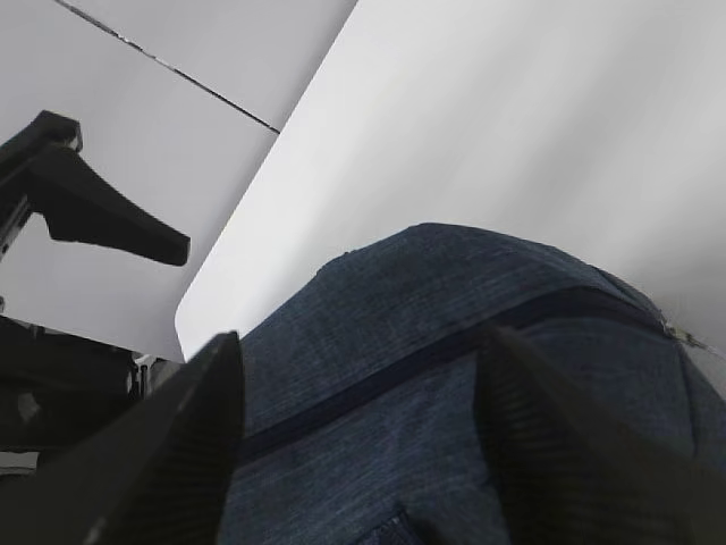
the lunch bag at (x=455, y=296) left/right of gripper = right
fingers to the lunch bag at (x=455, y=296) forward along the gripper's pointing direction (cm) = 6.7
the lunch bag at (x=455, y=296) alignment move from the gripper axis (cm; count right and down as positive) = (3.4, 2.0)
